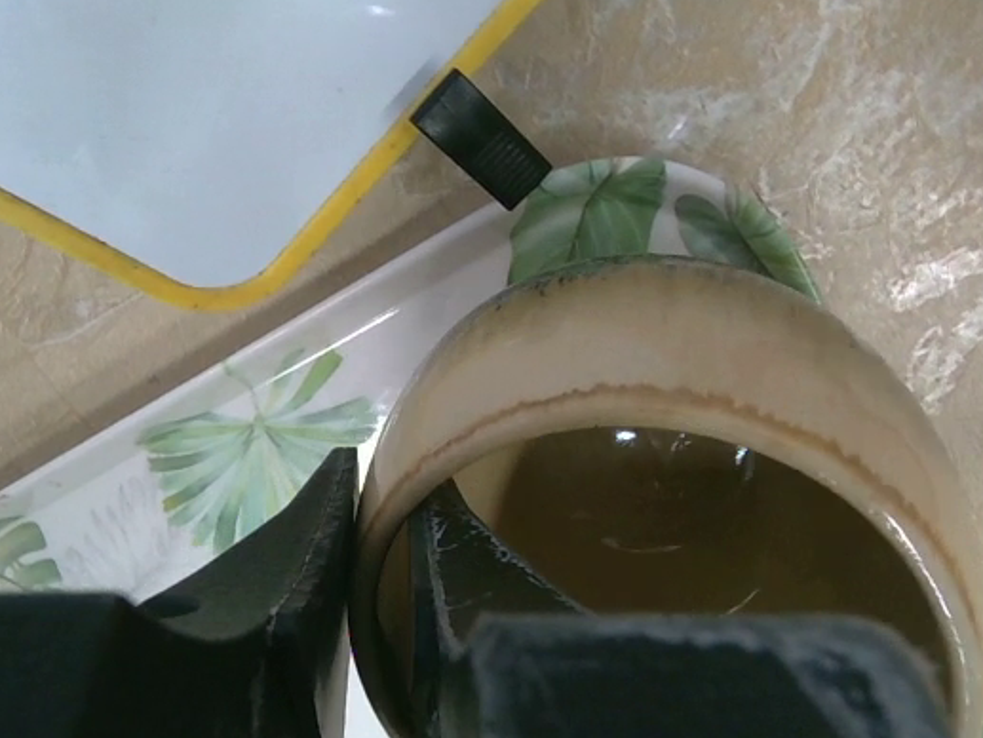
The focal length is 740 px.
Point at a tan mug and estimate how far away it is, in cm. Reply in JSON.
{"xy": [656, 350], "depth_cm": 9.7}
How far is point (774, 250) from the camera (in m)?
0.159
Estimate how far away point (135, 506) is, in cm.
21.3
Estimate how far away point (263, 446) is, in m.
0.202
